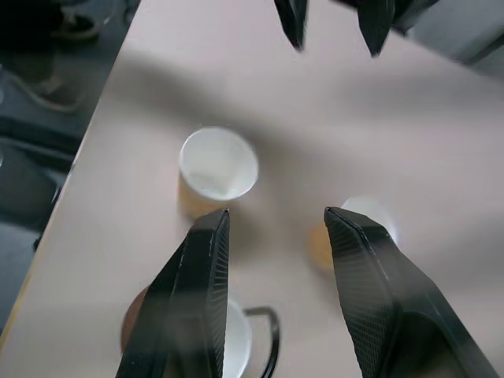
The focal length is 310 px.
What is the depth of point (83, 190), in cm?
30.7
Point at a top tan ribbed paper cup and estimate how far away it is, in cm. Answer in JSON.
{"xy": [217, 161], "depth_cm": 32.9}
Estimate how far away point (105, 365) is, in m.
0.260
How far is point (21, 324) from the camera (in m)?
0.253
